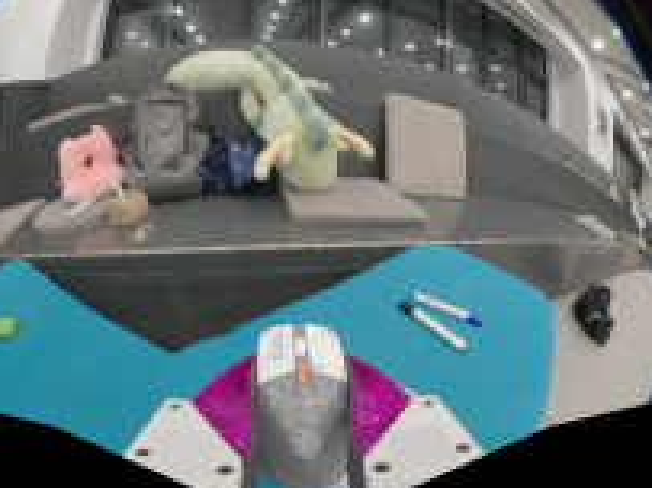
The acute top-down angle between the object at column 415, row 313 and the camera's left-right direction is 52°.
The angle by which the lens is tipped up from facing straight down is 65°.
